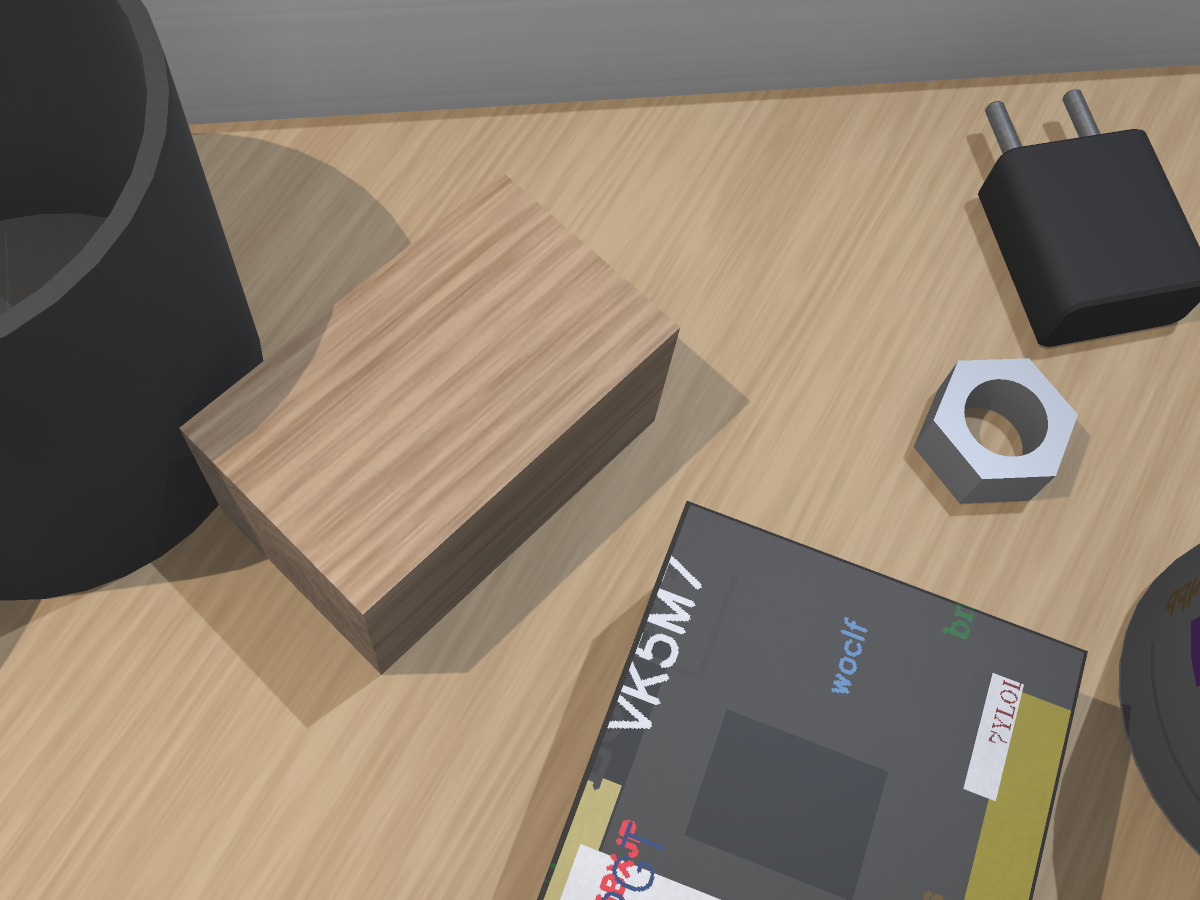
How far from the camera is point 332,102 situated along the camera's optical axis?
290 mm

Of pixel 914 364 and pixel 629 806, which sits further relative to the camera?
pixel 914 364

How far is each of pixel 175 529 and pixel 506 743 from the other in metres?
0.073

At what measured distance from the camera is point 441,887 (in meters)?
0.232

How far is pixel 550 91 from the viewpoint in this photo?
0.972 feet

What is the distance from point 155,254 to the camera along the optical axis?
19.0 centimetres

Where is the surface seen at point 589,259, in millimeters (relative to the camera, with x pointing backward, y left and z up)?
(-238, 2, 34)

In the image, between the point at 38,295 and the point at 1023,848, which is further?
the point at 1023,848

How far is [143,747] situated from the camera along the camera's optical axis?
23.7 cm

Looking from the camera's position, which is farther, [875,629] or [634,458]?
[634,458]

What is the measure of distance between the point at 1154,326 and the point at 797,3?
0.340ft

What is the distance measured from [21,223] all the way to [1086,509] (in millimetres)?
226

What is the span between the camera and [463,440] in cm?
22.3

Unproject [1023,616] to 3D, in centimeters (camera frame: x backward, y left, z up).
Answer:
(-26.0, -8.3, -3.3)

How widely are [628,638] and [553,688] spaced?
0.057ft

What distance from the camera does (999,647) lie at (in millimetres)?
207

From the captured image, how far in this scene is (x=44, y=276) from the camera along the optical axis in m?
0.269
